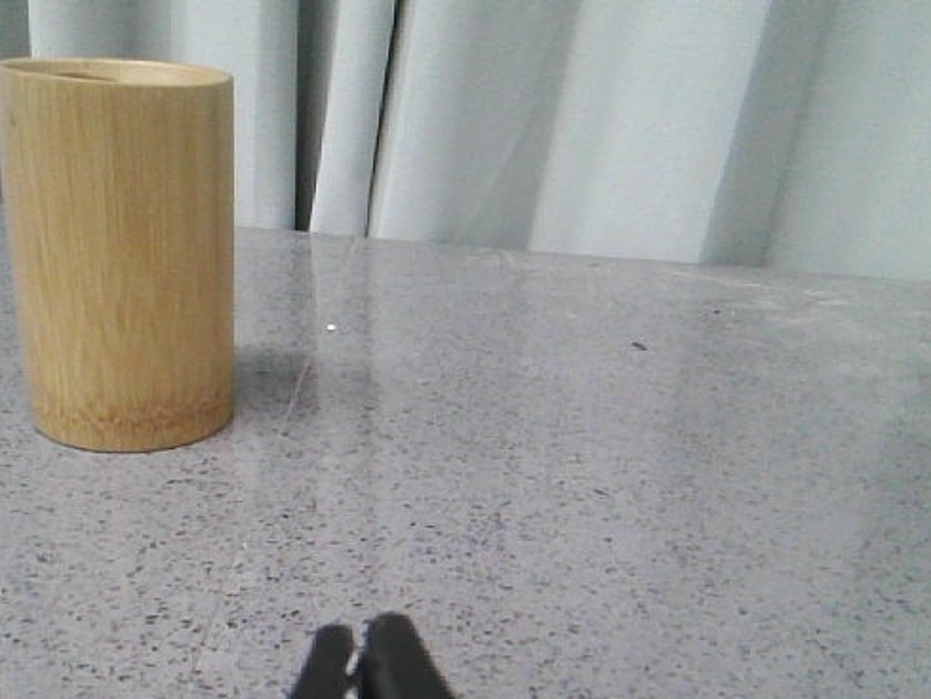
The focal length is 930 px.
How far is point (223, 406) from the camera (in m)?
0.36
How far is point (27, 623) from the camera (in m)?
0.25
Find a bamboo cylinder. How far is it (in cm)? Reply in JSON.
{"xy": [117, 250], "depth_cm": 30.9}
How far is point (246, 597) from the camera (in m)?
0.27
